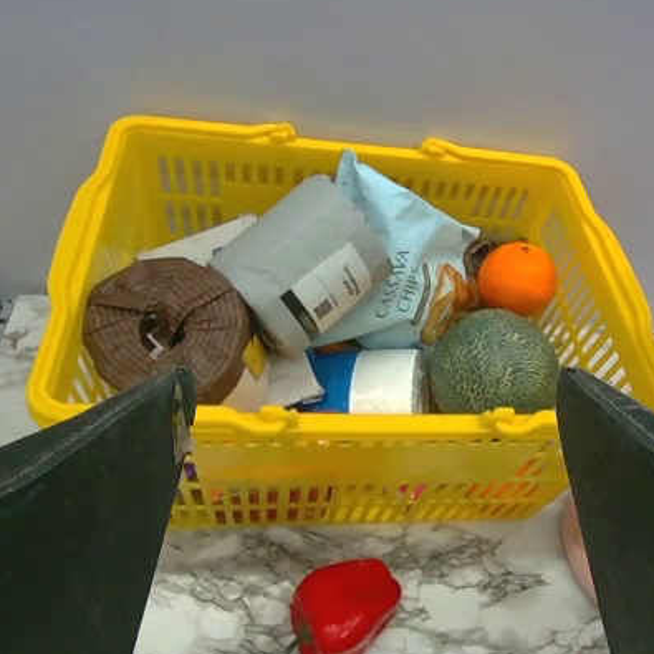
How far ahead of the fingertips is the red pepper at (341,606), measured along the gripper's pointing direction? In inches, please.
The red pepper at (341,606): 2.3 in.
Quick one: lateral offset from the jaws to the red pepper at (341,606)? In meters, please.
That's 0.039 m left.
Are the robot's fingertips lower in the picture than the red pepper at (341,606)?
No.
